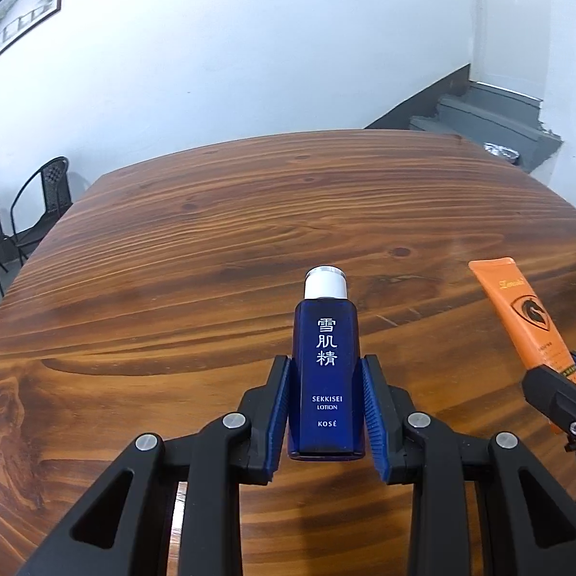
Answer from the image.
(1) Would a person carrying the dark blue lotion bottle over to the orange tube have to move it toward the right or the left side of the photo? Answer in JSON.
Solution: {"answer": "right"}
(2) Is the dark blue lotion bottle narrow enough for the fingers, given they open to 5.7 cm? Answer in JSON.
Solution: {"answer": true}
